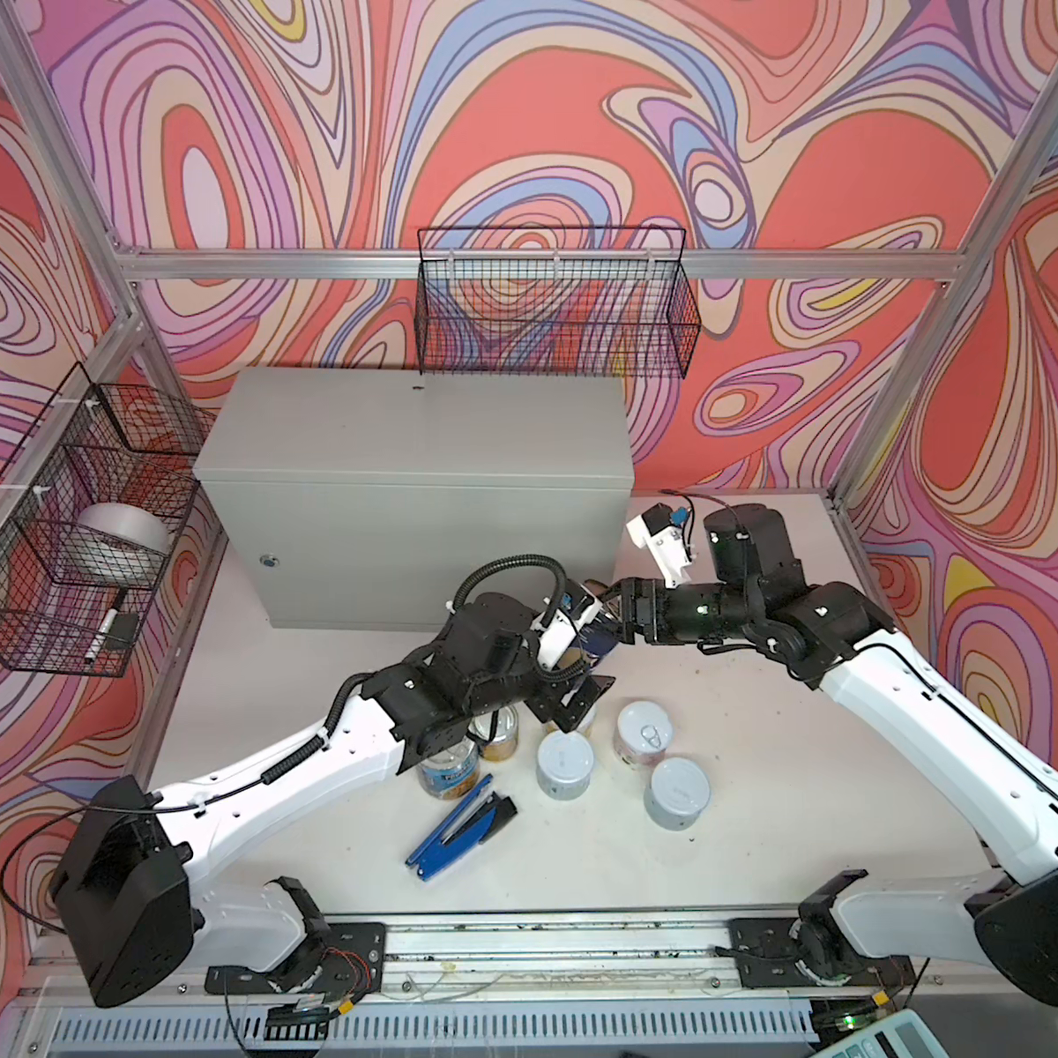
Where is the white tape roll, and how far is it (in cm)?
(109, 540), 69.8 cm
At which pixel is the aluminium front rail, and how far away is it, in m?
(463, 987), 0.734 m
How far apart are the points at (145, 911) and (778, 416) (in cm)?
116.2
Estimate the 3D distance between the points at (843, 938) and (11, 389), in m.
1.06
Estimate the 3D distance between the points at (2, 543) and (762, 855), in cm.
95.1
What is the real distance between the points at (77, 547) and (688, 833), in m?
0.82
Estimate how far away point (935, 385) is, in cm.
103.1
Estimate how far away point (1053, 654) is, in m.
0.79
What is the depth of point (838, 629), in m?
0.52
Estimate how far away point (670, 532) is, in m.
0.68
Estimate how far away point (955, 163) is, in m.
0.85
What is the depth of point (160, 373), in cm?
102.4
